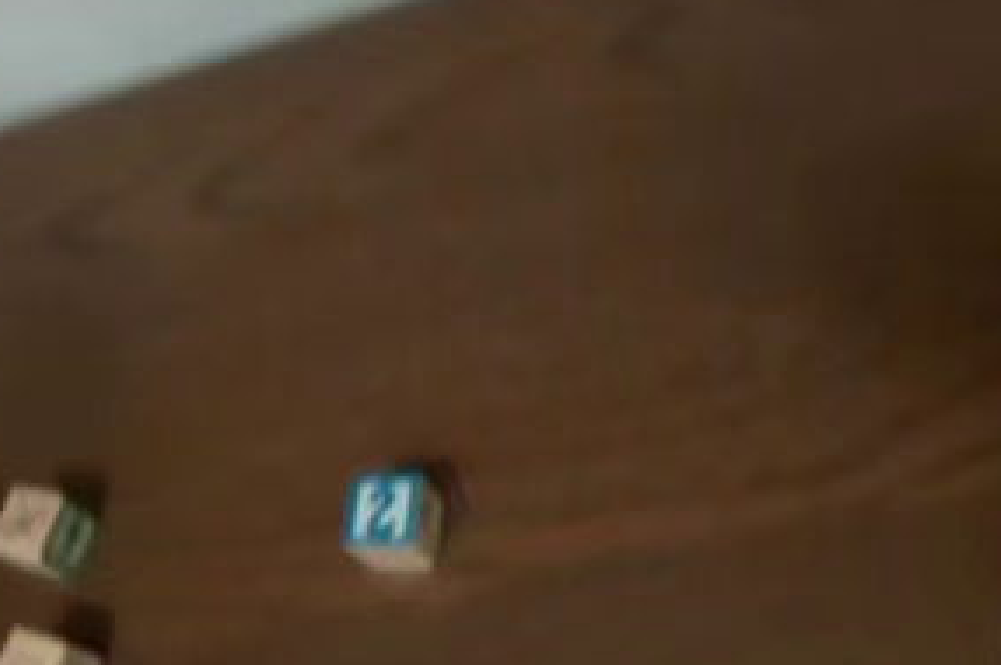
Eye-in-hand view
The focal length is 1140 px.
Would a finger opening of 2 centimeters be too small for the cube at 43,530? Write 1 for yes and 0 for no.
1
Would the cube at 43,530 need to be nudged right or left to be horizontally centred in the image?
right
